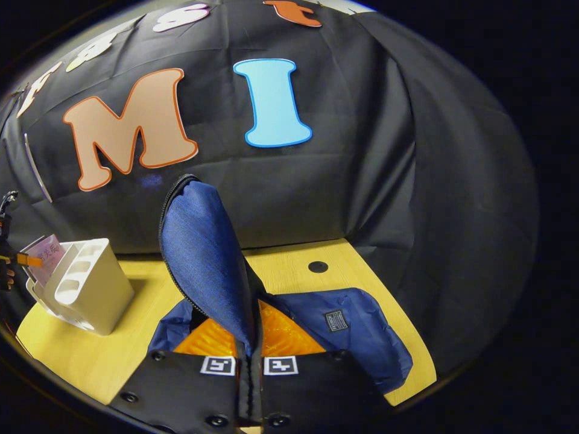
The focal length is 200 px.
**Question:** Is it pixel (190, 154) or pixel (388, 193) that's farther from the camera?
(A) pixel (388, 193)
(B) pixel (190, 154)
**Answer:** (A)

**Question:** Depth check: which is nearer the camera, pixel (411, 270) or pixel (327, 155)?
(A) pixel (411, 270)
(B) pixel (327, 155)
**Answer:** (B)

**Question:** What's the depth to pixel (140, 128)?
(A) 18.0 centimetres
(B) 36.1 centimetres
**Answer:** (B)

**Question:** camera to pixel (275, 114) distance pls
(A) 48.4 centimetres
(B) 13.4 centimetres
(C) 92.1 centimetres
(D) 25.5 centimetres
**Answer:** (A)

